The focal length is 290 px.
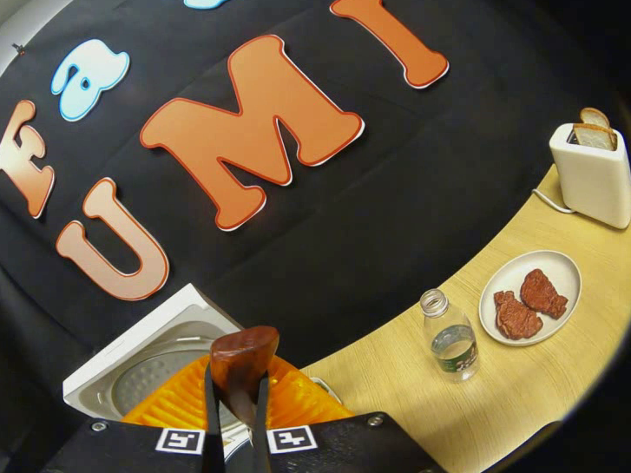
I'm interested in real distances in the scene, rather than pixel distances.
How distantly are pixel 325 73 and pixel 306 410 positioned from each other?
21.86 inches

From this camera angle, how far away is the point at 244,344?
0.103 metres

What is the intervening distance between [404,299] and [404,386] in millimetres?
263

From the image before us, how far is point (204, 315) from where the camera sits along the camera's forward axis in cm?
21.5

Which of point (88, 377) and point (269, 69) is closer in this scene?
point (88, 377)

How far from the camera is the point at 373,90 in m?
0.471

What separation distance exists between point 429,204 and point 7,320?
113.1cm

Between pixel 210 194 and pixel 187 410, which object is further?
pixel 210 194

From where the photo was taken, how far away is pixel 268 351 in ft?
0.349

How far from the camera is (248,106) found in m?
0.455

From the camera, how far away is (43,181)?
443 millimetres

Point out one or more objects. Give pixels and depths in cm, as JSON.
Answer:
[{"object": "spoon handle", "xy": [240, 371], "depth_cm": 10.0}]

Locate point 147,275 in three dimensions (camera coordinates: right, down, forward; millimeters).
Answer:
(-381, 108, 554)

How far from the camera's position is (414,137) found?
1.672 feet

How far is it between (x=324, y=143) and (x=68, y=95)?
2.040 feet

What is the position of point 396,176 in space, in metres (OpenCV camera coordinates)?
(0.166, -0.130, 0.531)

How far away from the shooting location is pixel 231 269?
22.08 inches

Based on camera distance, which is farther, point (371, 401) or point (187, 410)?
point (371, 401)
